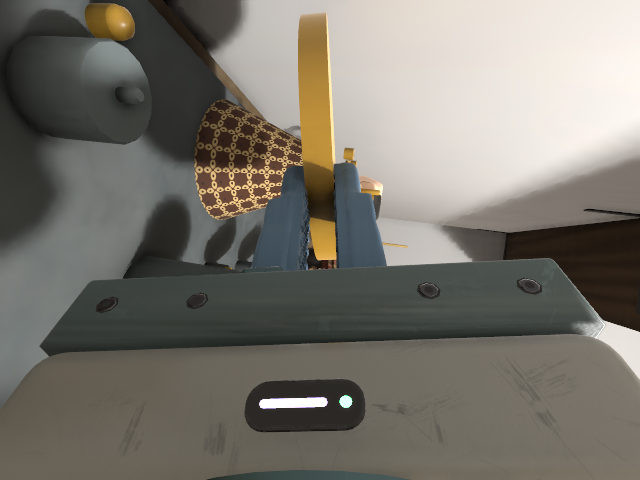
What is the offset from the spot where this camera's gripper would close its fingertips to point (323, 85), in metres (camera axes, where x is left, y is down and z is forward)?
(0.000, -0.033, -0.029)

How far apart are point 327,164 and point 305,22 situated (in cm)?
6.6

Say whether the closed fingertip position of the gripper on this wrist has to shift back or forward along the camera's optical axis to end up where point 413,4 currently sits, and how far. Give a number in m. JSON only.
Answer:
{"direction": "forward", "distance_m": 0.051}

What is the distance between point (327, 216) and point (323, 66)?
6.1cm

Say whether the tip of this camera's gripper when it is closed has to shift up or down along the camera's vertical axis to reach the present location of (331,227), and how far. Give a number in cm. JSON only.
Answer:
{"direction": "down", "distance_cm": 2.2}

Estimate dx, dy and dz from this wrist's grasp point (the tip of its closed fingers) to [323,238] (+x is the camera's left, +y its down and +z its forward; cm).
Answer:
(-0.1, 2.7, -0.2)

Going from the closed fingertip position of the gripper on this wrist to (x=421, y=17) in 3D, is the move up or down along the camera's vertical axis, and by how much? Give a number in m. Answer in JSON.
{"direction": "up", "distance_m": 0.121}

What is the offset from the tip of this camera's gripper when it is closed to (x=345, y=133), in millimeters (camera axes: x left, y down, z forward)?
(-36, -125, 319)

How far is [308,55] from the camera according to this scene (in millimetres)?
136

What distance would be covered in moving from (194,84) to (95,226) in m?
0.139

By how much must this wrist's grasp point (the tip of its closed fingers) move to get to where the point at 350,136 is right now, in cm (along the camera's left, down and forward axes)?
(-4.4, -12.4, 32.9)

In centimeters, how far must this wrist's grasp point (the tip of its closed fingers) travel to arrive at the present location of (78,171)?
12.8

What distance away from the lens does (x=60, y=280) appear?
0.173 meters

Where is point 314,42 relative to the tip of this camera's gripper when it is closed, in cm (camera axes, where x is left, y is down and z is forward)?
(0.3, -5.4, -2.4)

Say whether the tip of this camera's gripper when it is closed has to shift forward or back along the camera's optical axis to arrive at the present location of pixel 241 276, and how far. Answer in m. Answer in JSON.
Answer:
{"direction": "back", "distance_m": 0.082}

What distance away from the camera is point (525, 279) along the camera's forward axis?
7.1 cm

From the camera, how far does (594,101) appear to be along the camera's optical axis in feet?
0.982

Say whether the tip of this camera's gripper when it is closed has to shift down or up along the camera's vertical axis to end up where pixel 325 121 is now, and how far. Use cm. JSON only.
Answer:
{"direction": "up", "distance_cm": 1.9}

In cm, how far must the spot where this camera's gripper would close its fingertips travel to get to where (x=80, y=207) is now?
13.0

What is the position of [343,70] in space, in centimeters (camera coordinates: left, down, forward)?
(-2.1, -15.5, 30.6)
